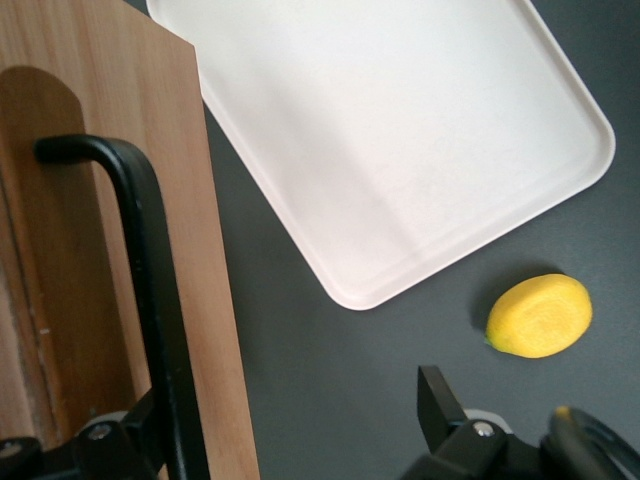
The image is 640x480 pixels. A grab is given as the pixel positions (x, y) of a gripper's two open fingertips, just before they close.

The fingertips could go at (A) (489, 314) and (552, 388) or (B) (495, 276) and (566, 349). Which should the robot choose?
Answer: B

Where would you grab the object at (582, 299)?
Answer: [[491, 278], [560, 354]]

